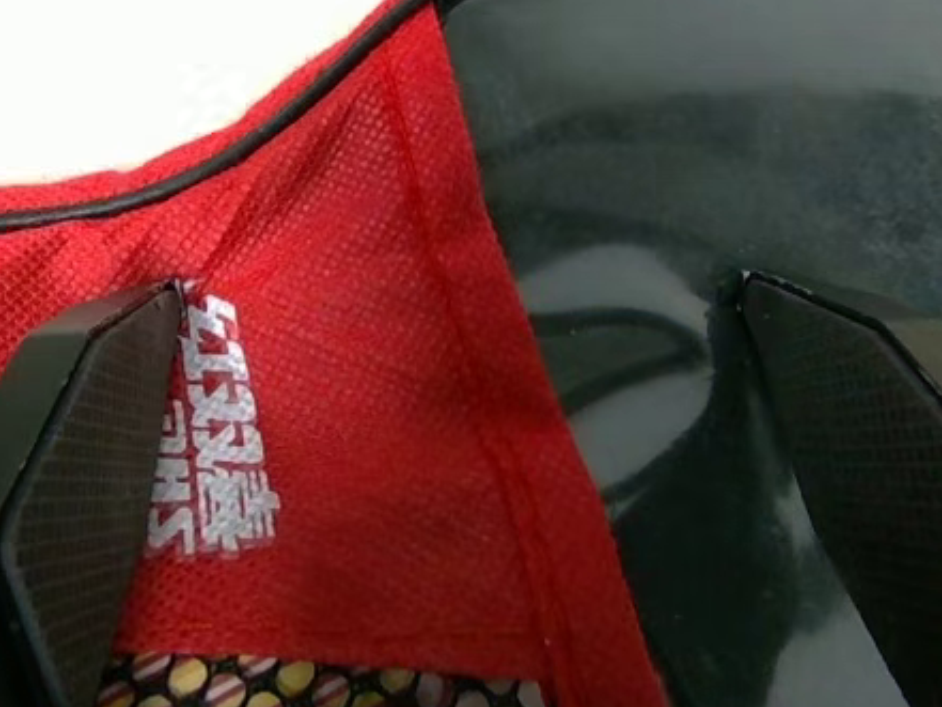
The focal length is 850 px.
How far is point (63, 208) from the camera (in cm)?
10.4
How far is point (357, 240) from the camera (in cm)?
10.2
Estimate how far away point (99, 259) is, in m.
0.101
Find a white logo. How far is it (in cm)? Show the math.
Location: (225, 426)
Endpoints: (209, 555), (239, 316)
Span in pixels = sqrt((239 - 209)^2 + (555 - 316)^2) = 241 px
True span: about 2.7 cm
Depth = focal length * true span / span in pixels = 850 * 2.7 / 241 = 9.5 cm
